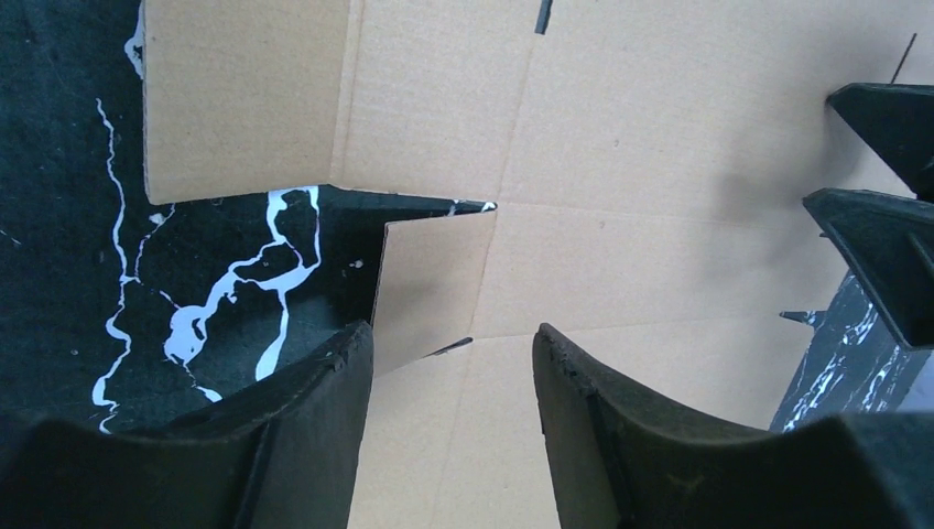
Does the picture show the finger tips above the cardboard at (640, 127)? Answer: No.
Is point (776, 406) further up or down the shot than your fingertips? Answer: In the shot, point (776, 406) appears further down.
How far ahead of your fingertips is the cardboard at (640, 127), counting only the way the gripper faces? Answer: Around 93mm forward.
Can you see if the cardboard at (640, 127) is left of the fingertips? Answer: No
